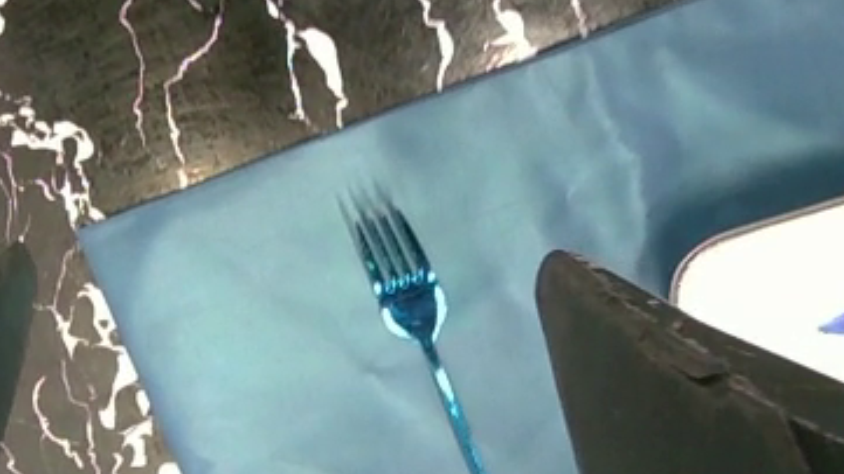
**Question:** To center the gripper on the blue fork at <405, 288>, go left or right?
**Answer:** Confirmed: right.

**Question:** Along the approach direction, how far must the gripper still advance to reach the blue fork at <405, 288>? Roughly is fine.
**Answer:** That'd be 11 centimetres.

